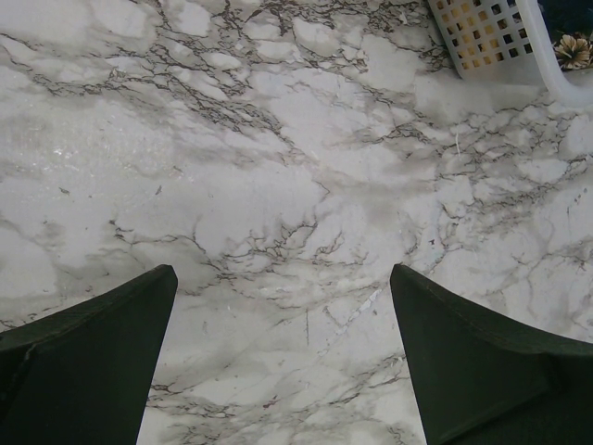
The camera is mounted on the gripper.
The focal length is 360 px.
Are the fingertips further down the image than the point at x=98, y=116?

yes

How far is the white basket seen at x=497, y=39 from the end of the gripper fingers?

9.3 inches

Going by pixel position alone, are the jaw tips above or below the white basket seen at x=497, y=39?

below

